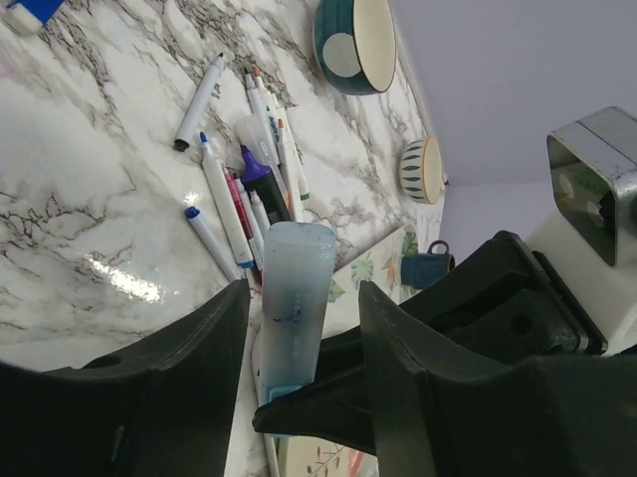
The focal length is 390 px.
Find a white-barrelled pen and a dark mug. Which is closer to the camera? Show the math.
White-barrelled pen: pixel (224, 260), depth ≈ 30.4 cm
Dark mug: pixel (421, 268), depth ≈ 64.1 cm
Compare the depths: 30.4 < 64.1
Answer: white-barrelled pen
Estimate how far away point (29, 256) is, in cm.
19.2
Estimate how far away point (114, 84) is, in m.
0.226
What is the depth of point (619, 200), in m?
0.116
